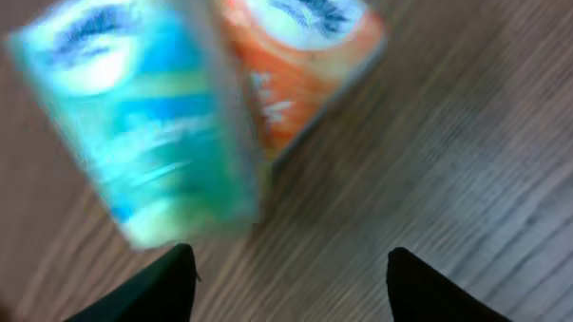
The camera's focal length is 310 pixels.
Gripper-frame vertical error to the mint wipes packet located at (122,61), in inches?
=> You'd move 2.3 in up.
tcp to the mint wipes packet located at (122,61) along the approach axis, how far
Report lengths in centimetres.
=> 0.9 cm along the approach axis.
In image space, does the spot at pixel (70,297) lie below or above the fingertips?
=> The spot at pixel (70,297) appears below the fingertips in the photo.
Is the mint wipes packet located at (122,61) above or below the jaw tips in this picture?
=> In the picture, the mint wipes packet located at (122,61) is above the jaw tips.
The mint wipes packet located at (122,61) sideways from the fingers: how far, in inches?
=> About 1.7 in to the left, I think.
